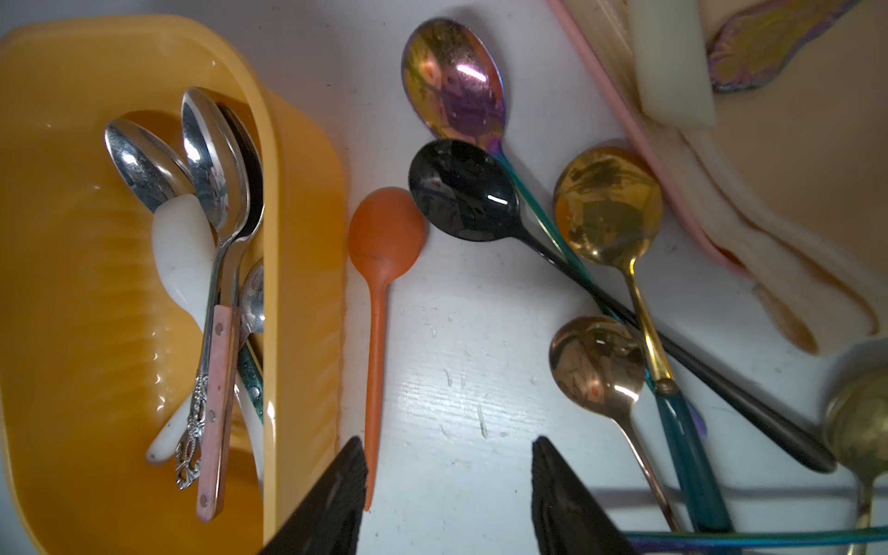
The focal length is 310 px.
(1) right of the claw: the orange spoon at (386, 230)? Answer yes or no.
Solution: No.
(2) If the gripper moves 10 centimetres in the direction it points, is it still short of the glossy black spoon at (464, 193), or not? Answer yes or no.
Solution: No.
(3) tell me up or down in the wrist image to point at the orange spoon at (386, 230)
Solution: Up.
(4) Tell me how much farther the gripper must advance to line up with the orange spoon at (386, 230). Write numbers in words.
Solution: Eight centimetres.
